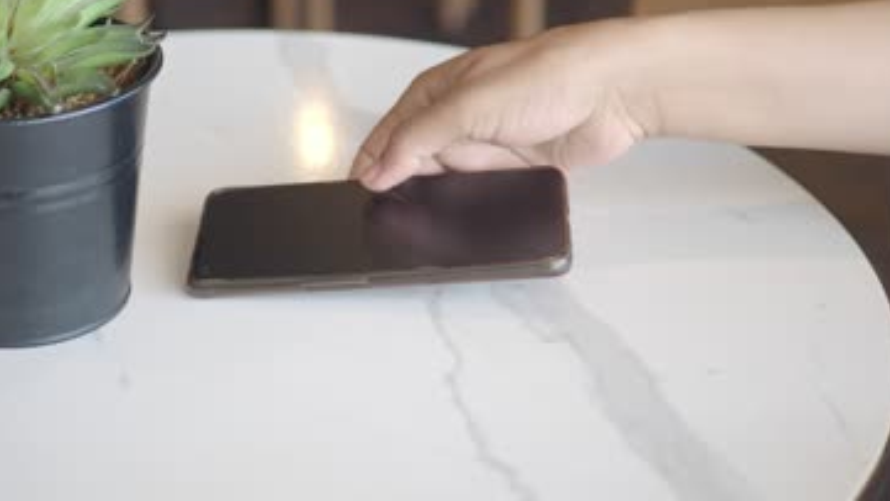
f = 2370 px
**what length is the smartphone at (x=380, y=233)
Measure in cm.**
16.2 cm.

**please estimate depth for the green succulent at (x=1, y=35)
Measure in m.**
0.908 m.

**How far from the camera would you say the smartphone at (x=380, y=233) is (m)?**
1.017 m.

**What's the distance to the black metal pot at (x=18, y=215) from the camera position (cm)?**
92.8 cm.

